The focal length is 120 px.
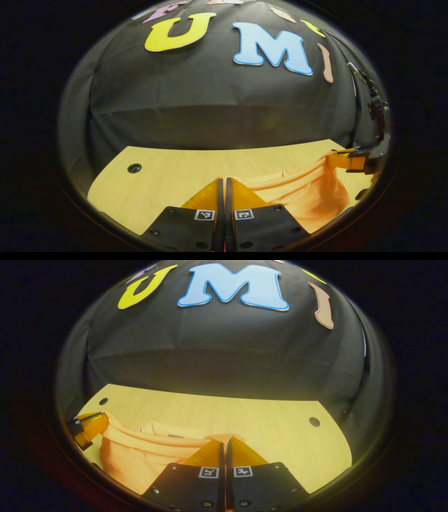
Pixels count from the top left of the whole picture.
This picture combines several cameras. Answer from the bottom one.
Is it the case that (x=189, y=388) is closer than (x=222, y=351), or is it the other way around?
(x=222, y=351)

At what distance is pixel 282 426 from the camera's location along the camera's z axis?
0.279 meters

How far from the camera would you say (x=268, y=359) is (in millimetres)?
324

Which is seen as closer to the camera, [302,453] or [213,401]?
[302,453]

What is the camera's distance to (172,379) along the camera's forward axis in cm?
36.0

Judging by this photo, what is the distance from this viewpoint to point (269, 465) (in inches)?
2.47

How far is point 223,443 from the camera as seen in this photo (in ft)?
0.394

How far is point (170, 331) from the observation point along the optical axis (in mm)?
274

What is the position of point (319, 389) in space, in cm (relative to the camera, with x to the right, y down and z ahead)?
(43.4, 0.5, 37.4)

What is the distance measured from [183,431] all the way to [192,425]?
3.4 centimetres

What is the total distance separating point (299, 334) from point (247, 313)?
190mm

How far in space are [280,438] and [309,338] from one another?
1.264ft

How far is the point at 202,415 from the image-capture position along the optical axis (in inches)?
11.96

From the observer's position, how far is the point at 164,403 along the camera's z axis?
32.9 centimetres

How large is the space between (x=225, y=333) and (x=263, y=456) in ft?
1.223

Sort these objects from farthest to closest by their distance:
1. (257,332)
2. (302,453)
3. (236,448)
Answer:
(257,332) → (302,453) → (236,448)

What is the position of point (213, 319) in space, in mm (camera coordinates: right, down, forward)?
(-29, -225, 260)
